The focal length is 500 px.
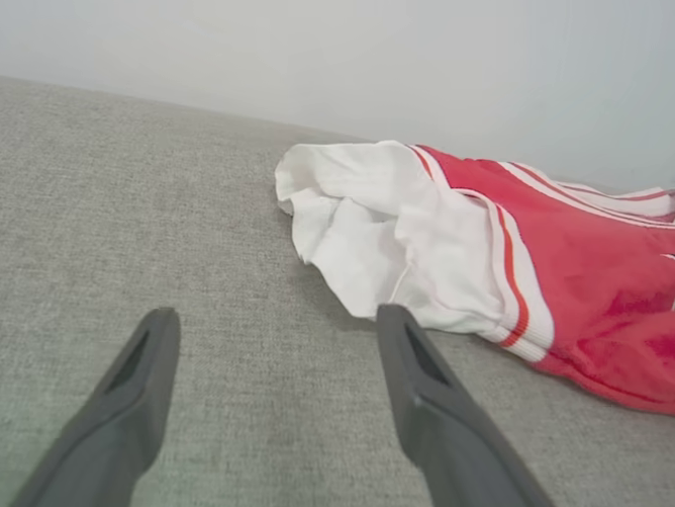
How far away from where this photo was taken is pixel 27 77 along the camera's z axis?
0.451 meters

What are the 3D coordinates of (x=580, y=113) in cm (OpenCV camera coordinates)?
(26.9, -15.5, 58.3)

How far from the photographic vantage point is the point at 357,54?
1.636 feet

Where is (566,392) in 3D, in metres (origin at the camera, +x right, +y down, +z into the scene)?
(0.083, 0.050, 0.185)

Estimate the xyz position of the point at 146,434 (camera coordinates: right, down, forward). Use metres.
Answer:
(-0.031, 0.029, 0.076)

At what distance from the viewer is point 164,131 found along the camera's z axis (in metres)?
0.272

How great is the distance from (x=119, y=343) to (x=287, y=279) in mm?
67

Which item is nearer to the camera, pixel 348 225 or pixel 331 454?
pixel 331 454

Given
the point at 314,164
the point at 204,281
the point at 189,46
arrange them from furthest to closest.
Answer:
1. the point at 189,46
2. the point at 314,164
3. the point at 204,281

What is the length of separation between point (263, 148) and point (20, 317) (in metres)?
0.170

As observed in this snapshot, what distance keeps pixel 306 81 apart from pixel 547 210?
0.305m

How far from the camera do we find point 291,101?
0.515 m

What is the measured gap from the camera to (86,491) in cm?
6.1

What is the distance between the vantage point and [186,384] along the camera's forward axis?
0.143 m

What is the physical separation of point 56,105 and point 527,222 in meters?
0.262

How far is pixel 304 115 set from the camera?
1.727 ft

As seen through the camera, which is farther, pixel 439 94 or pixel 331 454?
pixel 439 94

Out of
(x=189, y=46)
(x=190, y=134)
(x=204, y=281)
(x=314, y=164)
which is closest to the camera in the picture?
(x=204, y=281)

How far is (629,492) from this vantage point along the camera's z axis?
0.521 ft

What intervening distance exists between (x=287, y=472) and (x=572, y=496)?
0.288 feet

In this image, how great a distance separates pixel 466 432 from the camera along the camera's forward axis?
74 millimetres

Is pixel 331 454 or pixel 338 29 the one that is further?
pixel 338 29

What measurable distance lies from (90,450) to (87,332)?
0.092 meters
